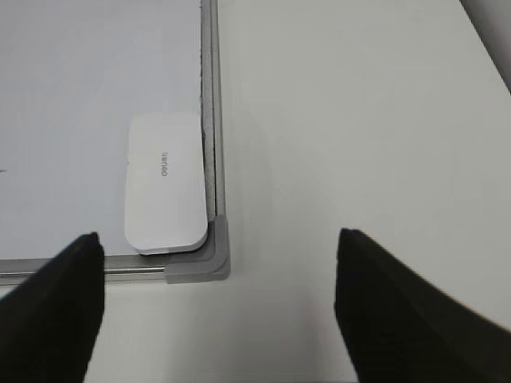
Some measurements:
Let me know the depth of the eraser at (165, 184).
A) 31.0 centimetres
B) 65.3 centimetres
-> A
Need the left-right offset of the eraser at (165, 184) wrt the fingertips.
A) right by 3.4 centimetres
B) left by 3.4 centimetres
-> B
